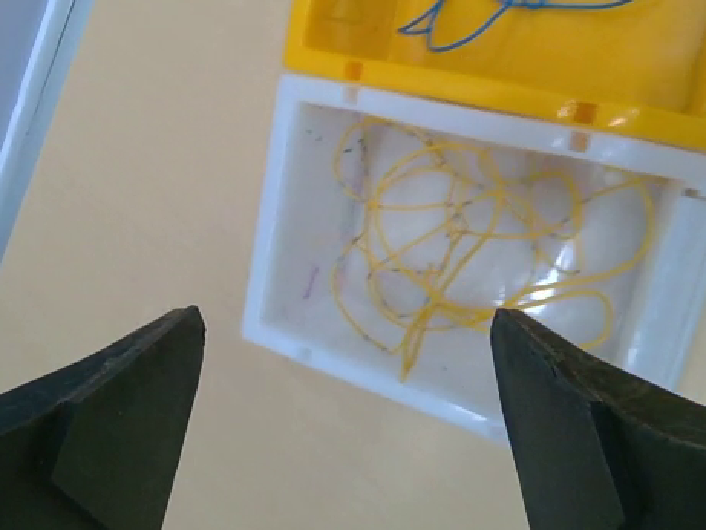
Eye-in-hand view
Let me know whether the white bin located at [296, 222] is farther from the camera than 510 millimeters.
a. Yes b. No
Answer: b
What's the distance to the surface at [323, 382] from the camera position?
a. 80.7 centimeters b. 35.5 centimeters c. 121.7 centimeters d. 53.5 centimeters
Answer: b
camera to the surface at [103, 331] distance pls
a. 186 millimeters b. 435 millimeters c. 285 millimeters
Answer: b
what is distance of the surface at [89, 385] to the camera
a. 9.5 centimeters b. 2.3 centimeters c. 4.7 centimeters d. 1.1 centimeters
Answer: a
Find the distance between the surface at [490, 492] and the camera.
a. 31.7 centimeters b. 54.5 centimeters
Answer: a
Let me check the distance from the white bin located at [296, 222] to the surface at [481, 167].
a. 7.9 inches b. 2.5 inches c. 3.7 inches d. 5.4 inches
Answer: c
